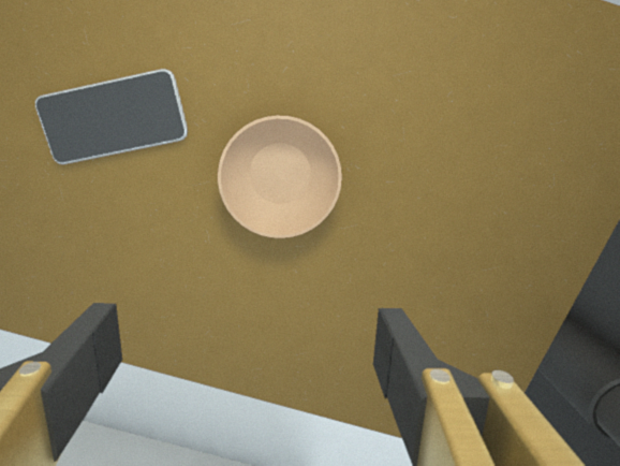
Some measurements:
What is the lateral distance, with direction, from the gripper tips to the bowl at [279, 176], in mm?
I'd say 10 millimetres to the right.

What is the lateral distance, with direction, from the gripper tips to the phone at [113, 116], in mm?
I'd say 164 millimetres to the left.

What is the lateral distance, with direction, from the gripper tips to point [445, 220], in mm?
I'd say 195 millimetres to the right.

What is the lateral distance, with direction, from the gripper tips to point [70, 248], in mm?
I'd say 234 millimetres to the left.

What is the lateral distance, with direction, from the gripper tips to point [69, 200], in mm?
I'd say 228 millimetres to the left.

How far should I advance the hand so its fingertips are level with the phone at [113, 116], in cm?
I'd say 30.0 centimetres.

